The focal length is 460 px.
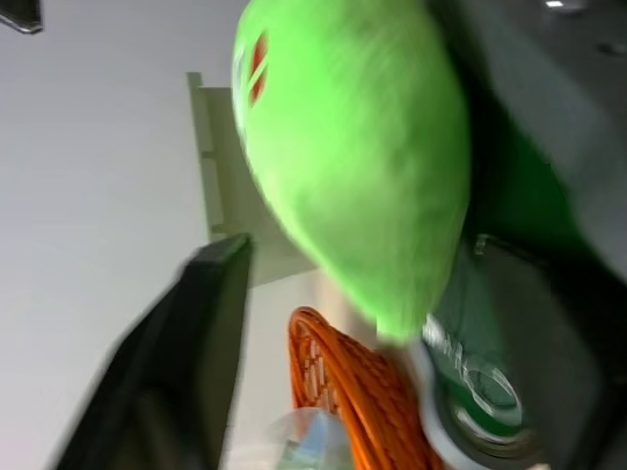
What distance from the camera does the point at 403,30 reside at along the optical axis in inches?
3.49

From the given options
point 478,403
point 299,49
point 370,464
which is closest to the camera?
point 299,49

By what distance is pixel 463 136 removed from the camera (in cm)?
9.3

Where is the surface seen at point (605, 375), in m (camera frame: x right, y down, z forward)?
(0.045, 0.022, 0.068)

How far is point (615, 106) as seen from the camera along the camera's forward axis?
0.06m

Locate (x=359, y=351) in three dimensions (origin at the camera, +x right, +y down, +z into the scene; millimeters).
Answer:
(35, 87, 344)

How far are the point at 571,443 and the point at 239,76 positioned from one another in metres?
0.10

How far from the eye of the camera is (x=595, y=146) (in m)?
0.07

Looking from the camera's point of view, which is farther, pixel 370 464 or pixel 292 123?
pixel 370 464

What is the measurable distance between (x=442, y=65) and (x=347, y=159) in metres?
0.03

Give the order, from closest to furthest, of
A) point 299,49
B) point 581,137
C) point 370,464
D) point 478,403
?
point 581,137, point 299,49, point 478,403, point 370,464

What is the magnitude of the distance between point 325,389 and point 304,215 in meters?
0.39

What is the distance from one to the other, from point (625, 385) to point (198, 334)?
0.216 feet

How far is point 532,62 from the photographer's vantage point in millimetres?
73

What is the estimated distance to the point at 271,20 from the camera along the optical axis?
0.326ft

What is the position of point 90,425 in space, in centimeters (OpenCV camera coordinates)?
(-3.1, 2.7, 6.5)

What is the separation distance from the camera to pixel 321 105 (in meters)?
0.09

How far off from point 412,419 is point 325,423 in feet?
0.24

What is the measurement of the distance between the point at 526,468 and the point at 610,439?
65 millimetres

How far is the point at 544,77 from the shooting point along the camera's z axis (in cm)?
7.1

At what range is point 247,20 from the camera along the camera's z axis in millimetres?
112

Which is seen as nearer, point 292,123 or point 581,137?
point 581,137

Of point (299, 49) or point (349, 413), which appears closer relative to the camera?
point (299, 49)
